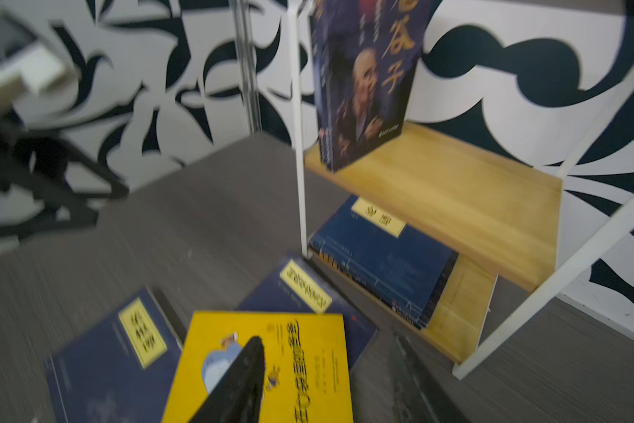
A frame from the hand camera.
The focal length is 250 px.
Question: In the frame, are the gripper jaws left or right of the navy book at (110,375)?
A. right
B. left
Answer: A.

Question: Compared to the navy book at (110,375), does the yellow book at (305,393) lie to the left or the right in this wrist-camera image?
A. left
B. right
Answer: B.

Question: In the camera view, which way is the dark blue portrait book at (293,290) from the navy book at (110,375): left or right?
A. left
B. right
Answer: B.

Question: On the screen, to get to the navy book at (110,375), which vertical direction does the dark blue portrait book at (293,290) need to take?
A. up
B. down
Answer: B.

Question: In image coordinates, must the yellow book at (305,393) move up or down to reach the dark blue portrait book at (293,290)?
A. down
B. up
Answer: B.

